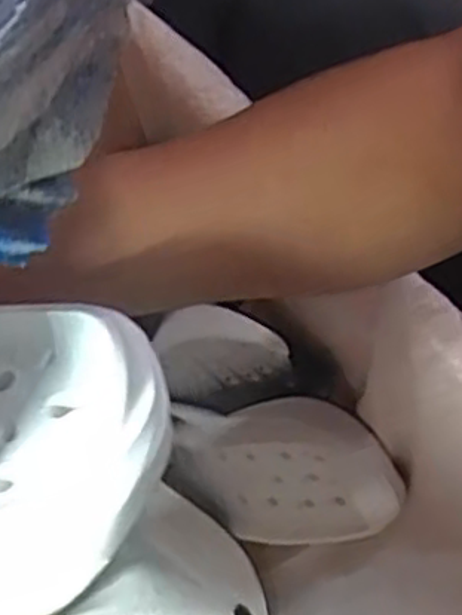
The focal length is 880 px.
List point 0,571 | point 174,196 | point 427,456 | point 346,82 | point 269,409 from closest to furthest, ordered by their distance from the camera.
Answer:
point 0,571 → point 174,196 → point 346,82 → point 427,456 → point 269,409

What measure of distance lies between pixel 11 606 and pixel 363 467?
362 millimetres

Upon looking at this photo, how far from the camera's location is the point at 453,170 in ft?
1.175

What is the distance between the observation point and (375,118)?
35.1 centimetres

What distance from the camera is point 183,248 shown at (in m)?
0.334

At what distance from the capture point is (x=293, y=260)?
1.163 ft

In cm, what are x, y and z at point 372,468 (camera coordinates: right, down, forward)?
(8.9, 10.0, 57.9)

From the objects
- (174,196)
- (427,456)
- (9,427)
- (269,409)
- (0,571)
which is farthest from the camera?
(269,409)

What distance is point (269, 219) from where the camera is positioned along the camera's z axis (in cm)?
33.9

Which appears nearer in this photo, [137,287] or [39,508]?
[39,508]

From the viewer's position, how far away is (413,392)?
0.506 metres

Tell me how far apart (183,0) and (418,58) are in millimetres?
188

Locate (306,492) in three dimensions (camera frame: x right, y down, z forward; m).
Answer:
(0.053, 0.128, 0.644)

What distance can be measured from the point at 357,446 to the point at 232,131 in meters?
0.287

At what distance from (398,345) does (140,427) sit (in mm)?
257

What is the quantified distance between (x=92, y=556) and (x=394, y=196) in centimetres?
18.3

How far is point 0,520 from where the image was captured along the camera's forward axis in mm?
259

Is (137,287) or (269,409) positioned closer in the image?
(137,287)

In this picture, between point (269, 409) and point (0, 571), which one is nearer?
point (0, 571)

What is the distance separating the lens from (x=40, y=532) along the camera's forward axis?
10.10 inches

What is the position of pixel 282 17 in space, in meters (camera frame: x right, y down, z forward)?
(0.032, -0.176, 0.520)

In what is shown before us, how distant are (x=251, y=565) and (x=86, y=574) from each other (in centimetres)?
49.2

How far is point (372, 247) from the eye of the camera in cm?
36.5
